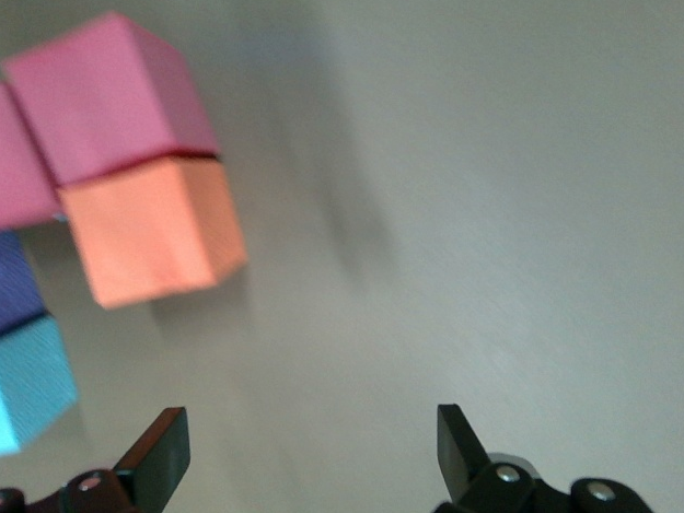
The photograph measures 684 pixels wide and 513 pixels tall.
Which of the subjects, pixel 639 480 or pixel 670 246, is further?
pixel 639 480

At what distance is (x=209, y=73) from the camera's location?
9.51 inches

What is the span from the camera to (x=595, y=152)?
0.773 feet

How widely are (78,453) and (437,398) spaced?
0.26 metres

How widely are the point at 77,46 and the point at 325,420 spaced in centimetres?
24.7

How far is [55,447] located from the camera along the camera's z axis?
11.77 inches

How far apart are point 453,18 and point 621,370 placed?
231 millimetres

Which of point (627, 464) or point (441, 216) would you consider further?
point (627, 464)

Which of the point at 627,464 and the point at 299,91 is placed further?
the point at 627,464

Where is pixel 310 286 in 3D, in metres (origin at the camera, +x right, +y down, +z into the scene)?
(-0.020, 0.018, 0.261)

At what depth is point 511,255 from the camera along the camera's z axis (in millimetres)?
250

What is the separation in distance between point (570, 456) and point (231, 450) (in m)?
0.23

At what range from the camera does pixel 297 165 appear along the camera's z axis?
0.25 meters

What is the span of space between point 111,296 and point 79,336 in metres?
0.10

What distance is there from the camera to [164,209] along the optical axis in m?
0.20

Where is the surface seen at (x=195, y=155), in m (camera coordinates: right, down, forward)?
(-0.078, -0.054, 0.226)

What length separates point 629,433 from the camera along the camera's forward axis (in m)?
0.27

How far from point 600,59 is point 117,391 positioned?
358 mm

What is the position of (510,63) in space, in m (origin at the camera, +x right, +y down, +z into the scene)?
(0.092, -0.105, 0.229)

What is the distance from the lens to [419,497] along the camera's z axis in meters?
0.29

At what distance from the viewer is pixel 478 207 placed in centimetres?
24.5
